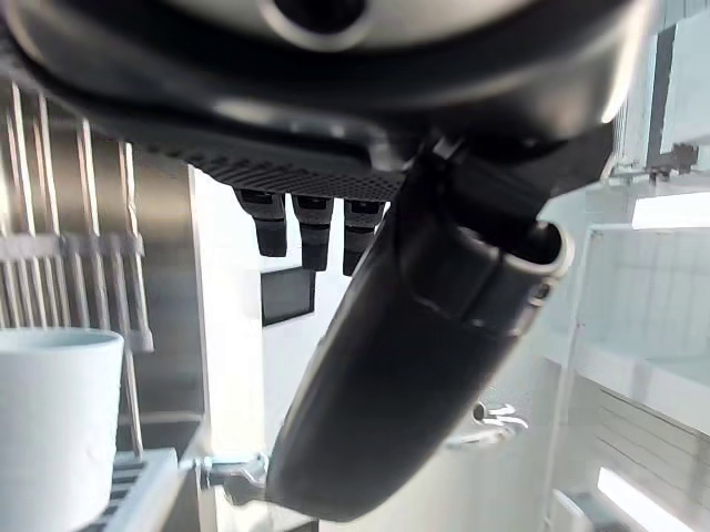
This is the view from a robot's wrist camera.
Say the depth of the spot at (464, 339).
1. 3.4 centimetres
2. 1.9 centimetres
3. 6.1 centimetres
3
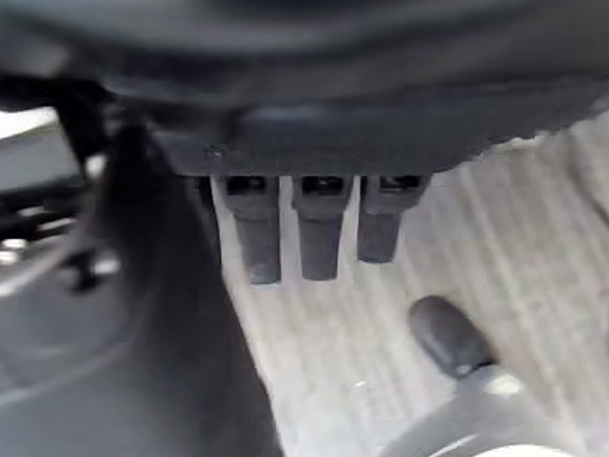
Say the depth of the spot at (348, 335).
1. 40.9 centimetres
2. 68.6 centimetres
2
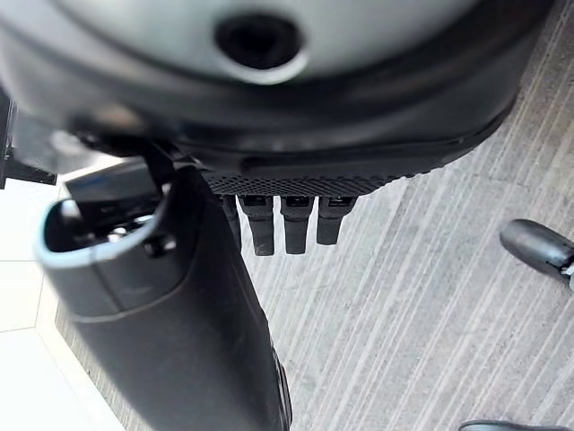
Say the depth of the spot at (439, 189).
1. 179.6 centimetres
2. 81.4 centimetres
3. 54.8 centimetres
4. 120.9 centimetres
3
